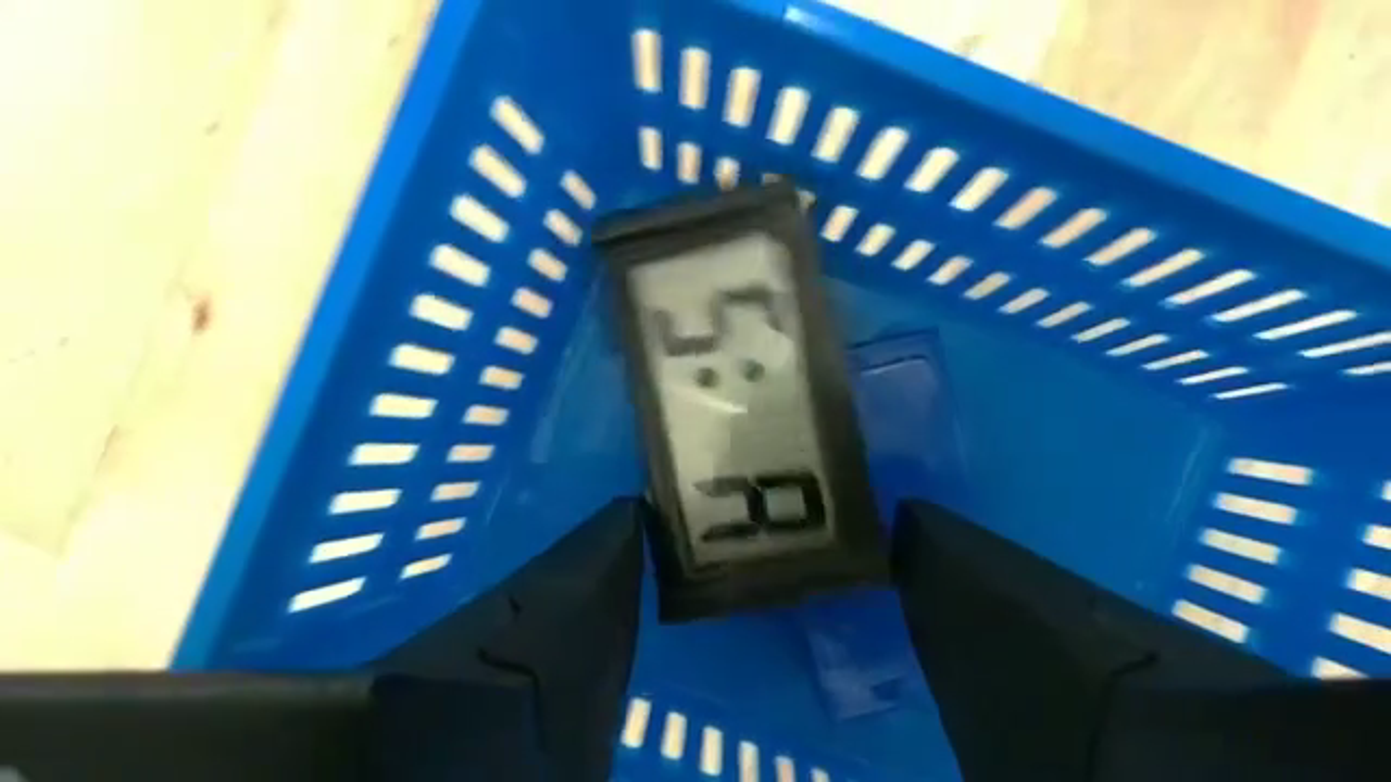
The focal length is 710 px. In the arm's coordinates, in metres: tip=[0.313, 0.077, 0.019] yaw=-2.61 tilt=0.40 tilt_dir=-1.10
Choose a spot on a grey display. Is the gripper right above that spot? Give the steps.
Grey display: at (737, 413)
Going straight down, the gripper lands at: (766, 520)
Error right in the image ≈ -0.005 m
Error up in the image ≈ 0.016 m
Image right, in the arm's axes = (cos(yaw), sin(yaw)) = (cos(-2.61), sin(-2.61)) = (-0.862, -0.507)
Image up, in the arm's axes = (-sin(yaw), cos(yaw)) = (0.507, -0.862)
Move = error right * image right + error up * image up = -0.005 * (-0.862, -0.507) + 0.016 * (0.507, -0.862) = (0.012, -0.011) m
Goal = tip + move = (0.313, 0.077) + (0.012, -0.011) = (0.325, 0.066) m
Length of the move = sqrt(0.012^2 + (-0.011)^2) = 0.016 m
Lined up (within 0.02 m)? 0.016 < 0.02, so yes
